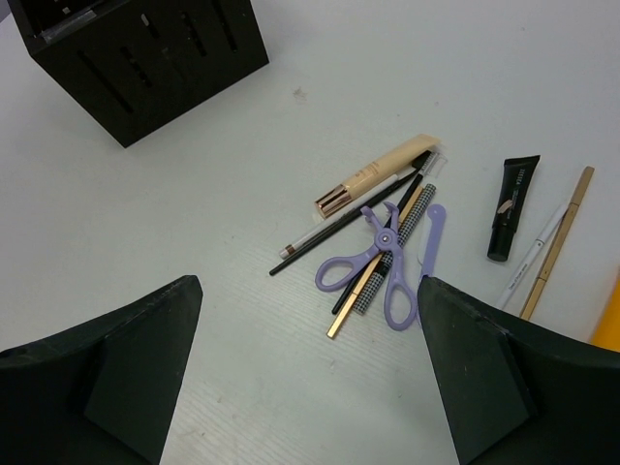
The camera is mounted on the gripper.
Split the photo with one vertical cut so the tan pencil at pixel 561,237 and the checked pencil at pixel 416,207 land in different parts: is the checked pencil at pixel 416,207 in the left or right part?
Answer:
Left.
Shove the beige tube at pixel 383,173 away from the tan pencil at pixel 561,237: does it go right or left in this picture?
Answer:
Left.
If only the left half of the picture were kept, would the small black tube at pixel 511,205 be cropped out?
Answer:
Yes.
